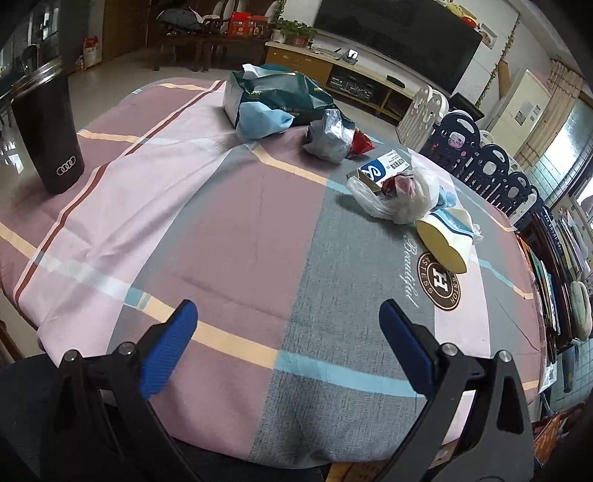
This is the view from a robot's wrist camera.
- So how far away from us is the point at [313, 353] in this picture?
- roughly 15.4 cm
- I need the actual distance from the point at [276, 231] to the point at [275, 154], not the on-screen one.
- roughly 12.0 cm
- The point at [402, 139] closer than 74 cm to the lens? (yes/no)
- no
